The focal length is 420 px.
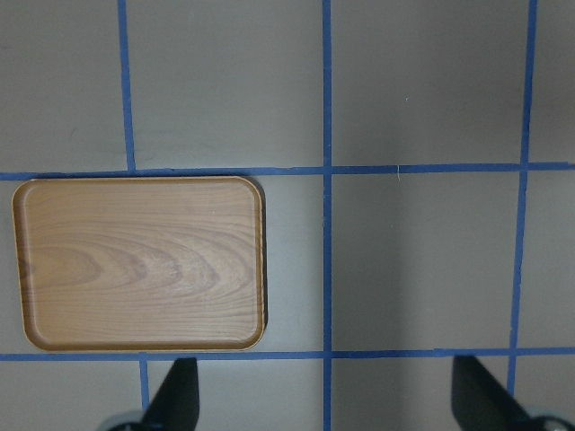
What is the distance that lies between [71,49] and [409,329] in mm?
544

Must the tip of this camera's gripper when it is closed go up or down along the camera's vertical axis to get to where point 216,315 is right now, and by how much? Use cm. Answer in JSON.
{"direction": "down", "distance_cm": 7.2}

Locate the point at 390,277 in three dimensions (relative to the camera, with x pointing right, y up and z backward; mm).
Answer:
(126, -81, -529)

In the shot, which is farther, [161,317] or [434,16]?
[161,317]

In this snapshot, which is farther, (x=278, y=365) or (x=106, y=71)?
(x=278, y=365)

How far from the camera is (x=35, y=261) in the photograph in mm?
527

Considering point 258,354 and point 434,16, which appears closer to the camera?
point 434,16

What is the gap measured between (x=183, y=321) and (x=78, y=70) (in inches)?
13.19

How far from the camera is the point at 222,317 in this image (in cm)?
53.6

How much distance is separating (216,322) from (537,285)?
1.356 ft

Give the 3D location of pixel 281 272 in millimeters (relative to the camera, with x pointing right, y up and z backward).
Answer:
(-13, -74, -529)

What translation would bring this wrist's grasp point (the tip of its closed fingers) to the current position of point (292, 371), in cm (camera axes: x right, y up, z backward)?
(-1.1, -14.7, -38.6)

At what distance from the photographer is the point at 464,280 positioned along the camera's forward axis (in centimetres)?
52.9

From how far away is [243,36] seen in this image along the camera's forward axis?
0.49 meters

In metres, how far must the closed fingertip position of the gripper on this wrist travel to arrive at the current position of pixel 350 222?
0.37

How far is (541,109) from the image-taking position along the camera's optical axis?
502mm

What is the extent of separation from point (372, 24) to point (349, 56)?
0.04 meters

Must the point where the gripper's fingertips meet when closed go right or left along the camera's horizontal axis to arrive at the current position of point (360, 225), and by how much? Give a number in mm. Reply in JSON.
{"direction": "right", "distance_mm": 75}

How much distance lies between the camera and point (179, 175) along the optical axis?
0.52 meters

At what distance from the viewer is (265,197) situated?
0.52 m

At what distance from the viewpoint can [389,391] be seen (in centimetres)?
54.9

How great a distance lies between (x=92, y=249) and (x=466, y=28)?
53.1 cm

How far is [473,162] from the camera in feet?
1.67

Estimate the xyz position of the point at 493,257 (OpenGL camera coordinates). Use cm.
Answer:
(25.5, -5.4, -52.5)

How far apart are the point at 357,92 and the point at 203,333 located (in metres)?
0.36
